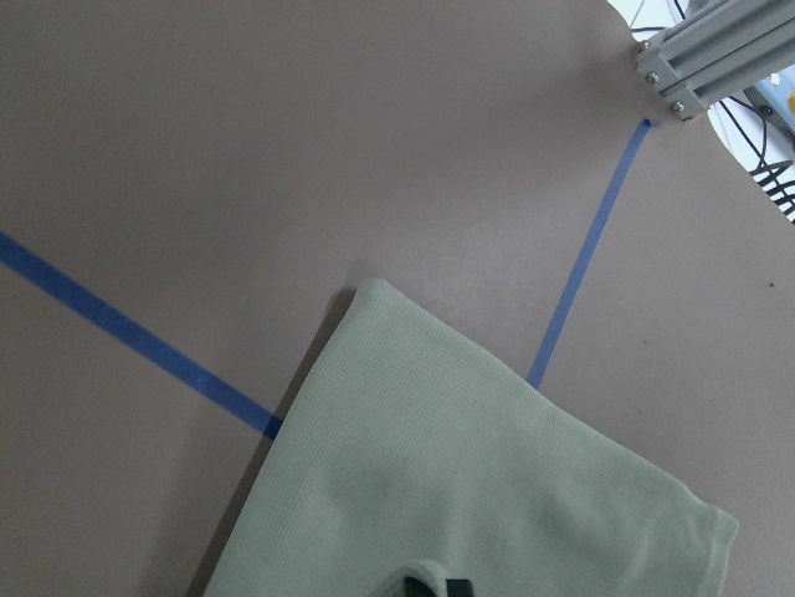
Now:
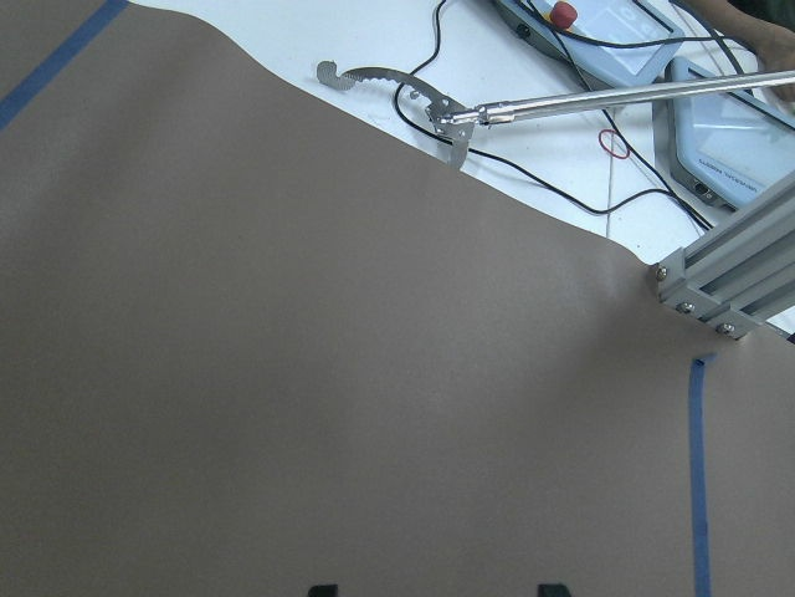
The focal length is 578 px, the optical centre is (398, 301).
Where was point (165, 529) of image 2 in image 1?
[236, 41]
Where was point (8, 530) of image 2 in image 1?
out of view
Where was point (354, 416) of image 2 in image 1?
[377, 35]
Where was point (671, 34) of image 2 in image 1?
out of view
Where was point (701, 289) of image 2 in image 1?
[669, 61]
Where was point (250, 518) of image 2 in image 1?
[292, 62]
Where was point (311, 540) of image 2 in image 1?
[329, 94]
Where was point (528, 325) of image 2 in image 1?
[525, 39]
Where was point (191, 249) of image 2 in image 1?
out of view
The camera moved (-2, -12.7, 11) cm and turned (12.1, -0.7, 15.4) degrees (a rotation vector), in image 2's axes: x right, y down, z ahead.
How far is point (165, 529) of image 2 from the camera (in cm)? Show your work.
Same point in image 1: (236, 41)
Lens distortion: small
Corrected for the turn = (236, 41) rotated by (-12.1, 0.7, -15.4) degrees = (209, 223)
Parallax in y = 223 − 529 = -306 px
Pixels from centre = 223 − 301 = -78 px
Depth = (focal length × move down − pixels from centre × move ahead) ÷ parallax = (578 × (-12.7) − (-78) × 11) ÷ (-306) = (-7340.6 − (-858)) ÷ (-306) = -6482.6 ÷ (-306) = 21.2 cm
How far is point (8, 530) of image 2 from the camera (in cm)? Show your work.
Same point in image 1: out of view, so can't triangulate
Depth by eye ≈ 19.4 cm
